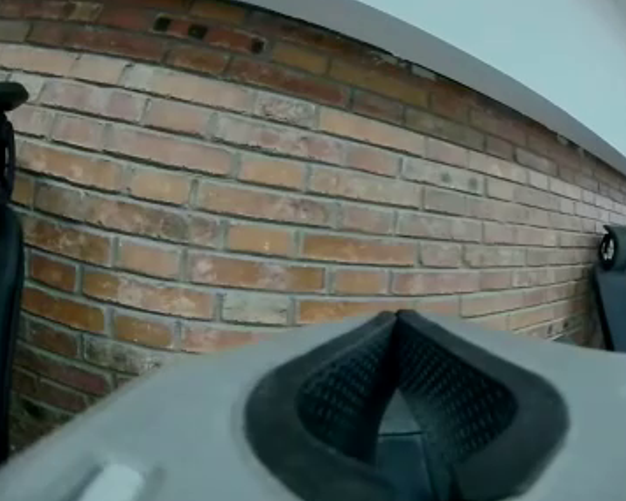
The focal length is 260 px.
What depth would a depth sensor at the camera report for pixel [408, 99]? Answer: 0.478 m.
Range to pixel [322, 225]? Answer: 0.476 m.
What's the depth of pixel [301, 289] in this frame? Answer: 0.480 m.
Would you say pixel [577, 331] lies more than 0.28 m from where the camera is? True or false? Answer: True.
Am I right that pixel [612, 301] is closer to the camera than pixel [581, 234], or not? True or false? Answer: True.
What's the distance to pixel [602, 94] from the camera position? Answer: 0.441 m.
